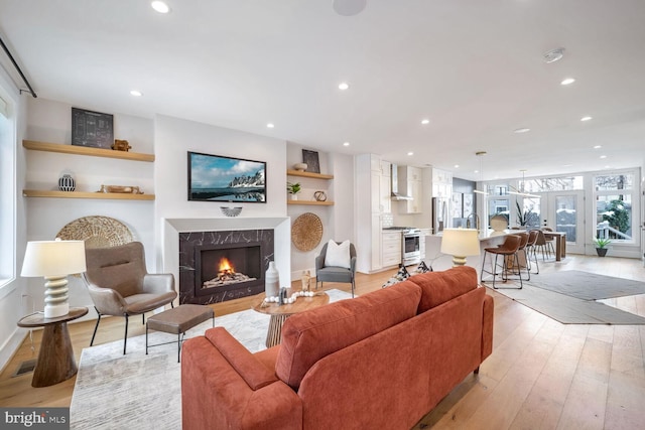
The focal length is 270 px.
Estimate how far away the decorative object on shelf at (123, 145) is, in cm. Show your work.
Edge pixels: (112, 145), (131, 148)
True span: about 25.1 cm
Span in pixels = sqrt((131 - 112)^2 + (148 - 145)^2) = 19 px
Depth = focal length * true span / span in pixels = 270 * 25.1 / 19 = 356.7 cm
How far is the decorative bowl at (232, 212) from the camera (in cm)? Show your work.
Edge pixels: (220, 208), (242, 209)
True span: about 34.3 cm
Span in pixels = sqrt((242 - 220)^2 + (209 - 208)^2) = 22 px
Depth = focal length * true span / span in pixels = 270 * 34.3 / 22 = 421.0 cm
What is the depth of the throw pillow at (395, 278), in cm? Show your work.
Edge pixels: (383, 287), (405, 266)
True span: about 32.3 cm
Span in pixels = sqrt((405 - 383)^2 + (287 - 266)^2) = 30 px
Depth = focal length * true span / span in pixels = 270 * 32.3 / 30 = 290.7 cm
